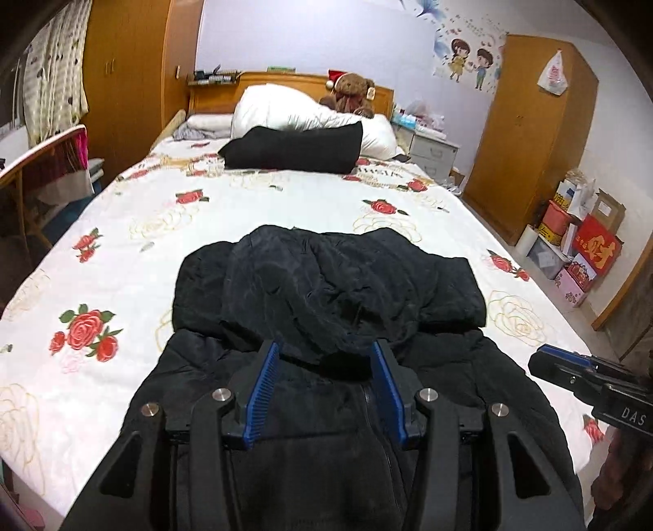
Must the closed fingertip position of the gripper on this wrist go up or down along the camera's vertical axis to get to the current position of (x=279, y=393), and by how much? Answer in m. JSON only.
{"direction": "down", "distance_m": 0.076}

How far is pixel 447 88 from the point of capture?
1394mm

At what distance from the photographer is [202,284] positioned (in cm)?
31.6

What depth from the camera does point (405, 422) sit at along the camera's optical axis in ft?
0.212

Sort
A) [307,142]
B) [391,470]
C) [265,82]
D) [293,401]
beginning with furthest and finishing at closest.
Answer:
[265,82] → [307,142] → [293,401] → [391,470]

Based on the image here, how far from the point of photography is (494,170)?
1.658 meters

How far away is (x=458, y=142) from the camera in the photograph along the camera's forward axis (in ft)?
5.742

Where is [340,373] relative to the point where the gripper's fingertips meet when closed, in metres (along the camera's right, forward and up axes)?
(0.020, 0.131, -0.066)

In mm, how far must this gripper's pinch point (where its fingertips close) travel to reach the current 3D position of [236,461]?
141

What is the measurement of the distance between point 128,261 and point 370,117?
1395mm

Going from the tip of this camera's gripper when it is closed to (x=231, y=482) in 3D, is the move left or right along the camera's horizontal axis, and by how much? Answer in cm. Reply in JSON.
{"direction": "left", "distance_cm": 2.2}

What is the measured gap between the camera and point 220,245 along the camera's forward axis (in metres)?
0.370

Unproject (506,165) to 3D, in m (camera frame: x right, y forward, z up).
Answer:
(1.540, 1.518, 0.971)

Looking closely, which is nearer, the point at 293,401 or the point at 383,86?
the point at 293,401

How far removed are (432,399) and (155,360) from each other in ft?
1.098

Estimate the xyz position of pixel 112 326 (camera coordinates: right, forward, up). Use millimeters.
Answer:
(-333, 290, -72)

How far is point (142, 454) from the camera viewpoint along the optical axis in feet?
0.142

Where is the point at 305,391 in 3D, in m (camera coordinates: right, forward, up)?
(-0.018, 0.237, -0.111)

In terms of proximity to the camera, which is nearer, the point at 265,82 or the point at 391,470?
the point at 391,470

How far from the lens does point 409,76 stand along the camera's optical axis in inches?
52.81

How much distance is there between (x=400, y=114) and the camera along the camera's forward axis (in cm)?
146.7

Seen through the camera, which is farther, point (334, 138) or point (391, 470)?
point (334, 138)

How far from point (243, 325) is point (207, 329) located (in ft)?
0.177

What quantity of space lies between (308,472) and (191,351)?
185mm

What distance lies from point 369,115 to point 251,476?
158.4 cm

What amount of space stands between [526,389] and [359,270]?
0.281 meters

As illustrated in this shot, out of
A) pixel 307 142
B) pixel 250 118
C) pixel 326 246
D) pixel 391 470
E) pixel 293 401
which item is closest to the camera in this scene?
pixel 391 470
